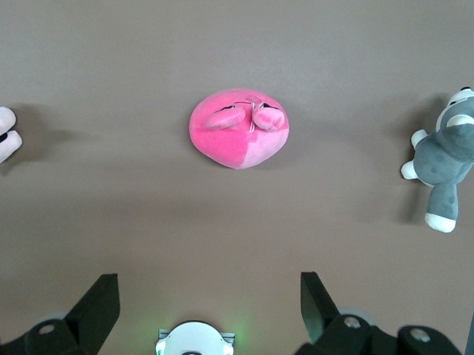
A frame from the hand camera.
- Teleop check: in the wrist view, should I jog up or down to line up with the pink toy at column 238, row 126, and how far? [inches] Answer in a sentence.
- Nudge it 3.3 inches up.
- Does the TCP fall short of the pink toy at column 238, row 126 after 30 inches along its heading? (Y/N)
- N
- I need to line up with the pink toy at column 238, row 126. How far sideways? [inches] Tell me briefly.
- Close to 1.1 inches right.
